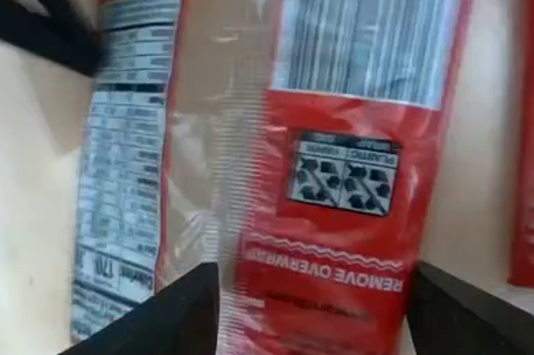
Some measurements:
[request] Is the nutrition label @ (124, 133) closest to the left or right edge of the photo?
[reply] left
[request] To get the nutrition label @ (124, 133) out of the picture by the longest sideways route, do I slide it right or left?
[reply] right
